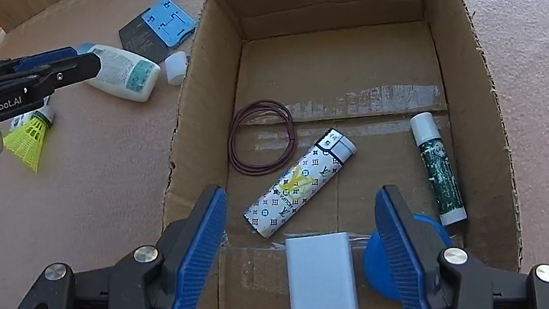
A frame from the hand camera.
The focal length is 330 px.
1. Looking from the camera, should the label 'the white charger is on the left of the yellow shuttlecock' be rejected?
Yes.
2. If the green-and-white tube is the target, which direction of camera turn would worsen the aim, left or right?
Left.
3. Which direction, right or left, in the image should the patterned lighter be carried to place it onto the green-and-white tube?
Right.
4. Would 'it's to the left of the white charger' be a correct hint for locating the yellow shuttlecock in this photo?
Yes.
